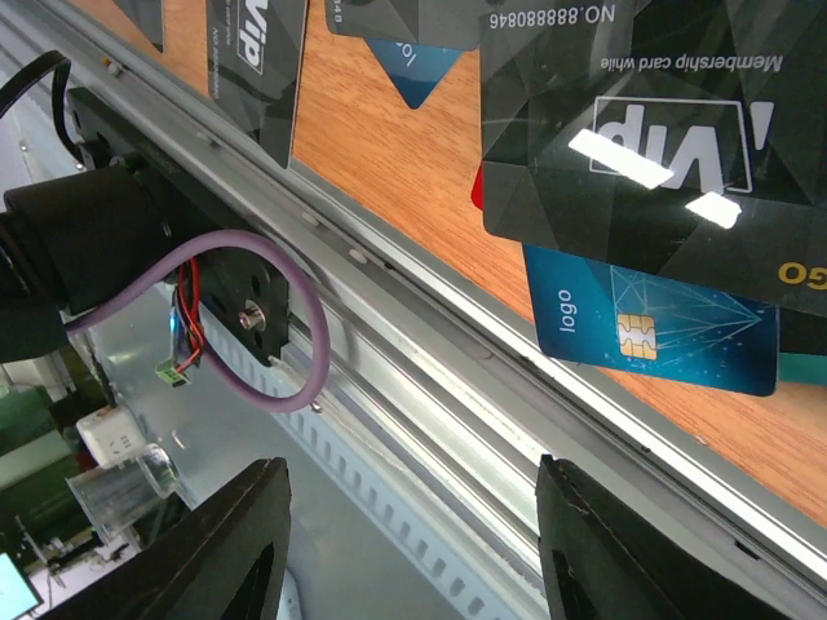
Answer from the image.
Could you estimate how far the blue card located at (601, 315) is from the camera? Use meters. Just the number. 0.120
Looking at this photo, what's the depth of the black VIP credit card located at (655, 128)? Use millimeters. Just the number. 94
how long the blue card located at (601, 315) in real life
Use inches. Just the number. 2.1
